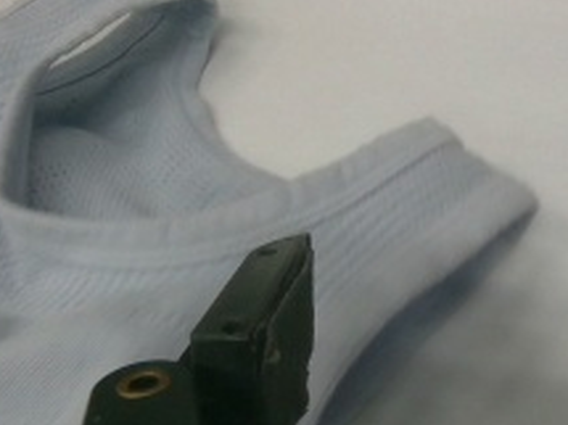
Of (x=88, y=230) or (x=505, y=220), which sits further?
(x=88, y=230)

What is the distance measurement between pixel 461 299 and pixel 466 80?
10.0 cm

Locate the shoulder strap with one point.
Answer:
(416, 183)

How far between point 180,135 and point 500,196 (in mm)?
129

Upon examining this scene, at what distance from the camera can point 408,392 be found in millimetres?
161

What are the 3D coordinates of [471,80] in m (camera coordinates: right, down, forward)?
(0.076, -0.054, 0.228)

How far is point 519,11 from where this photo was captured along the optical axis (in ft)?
0.803

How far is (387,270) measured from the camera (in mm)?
175

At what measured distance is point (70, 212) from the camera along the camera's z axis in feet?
0.769

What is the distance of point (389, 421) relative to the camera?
0.158m

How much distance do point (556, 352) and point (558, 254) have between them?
34mm

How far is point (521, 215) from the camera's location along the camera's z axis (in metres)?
0.183

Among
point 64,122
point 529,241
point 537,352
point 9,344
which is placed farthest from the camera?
point 64,122

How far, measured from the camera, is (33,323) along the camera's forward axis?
0.205 meters

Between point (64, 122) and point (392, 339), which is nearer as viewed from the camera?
point (392, 339)

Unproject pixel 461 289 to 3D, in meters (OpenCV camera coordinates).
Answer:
(0.056, 0.024, 0.175)

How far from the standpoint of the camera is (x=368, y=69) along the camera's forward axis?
24.8cm

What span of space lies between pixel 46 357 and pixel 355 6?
0.198 meters
